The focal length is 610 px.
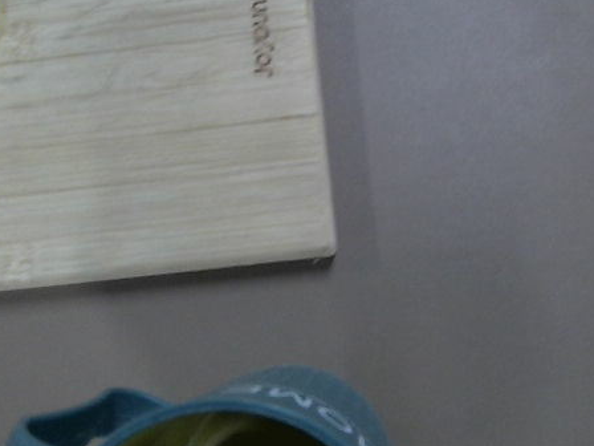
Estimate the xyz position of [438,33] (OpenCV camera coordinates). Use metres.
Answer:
(0.069, -0.092, 0.292)

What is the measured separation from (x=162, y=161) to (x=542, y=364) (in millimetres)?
193

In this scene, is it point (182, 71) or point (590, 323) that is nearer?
point (590, 323)

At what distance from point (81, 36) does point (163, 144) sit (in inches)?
2.82

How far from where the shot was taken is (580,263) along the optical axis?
10.38 inches

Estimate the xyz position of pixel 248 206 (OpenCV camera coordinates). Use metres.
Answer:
(-0.021, -0.007, 0.277)

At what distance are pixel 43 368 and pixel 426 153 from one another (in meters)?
0.205

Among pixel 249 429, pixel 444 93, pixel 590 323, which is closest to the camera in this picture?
pixel 249 429

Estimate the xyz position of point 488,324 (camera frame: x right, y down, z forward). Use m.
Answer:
(0.085, 0.045, 0.266)

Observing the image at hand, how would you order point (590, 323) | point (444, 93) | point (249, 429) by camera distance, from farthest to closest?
point (444, 93), point (590, 323), point (249, 429)

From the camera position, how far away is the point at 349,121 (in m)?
0.292

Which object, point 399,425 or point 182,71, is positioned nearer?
point 399,425

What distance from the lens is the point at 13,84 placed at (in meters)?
0.308

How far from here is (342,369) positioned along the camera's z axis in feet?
0.897

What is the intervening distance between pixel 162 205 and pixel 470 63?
0.522ft

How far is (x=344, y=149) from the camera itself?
29.0 centimetres

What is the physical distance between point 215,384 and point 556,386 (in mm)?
150

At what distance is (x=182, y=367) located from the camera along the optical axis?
0.286 meters

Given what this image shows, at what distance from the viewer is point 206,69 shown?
0.292 m

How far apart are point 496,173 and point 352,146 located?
6.8 centimetres

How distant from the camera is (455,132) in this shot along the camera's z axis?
0.283 m

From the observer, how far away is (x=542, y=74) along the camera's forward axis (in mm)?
281
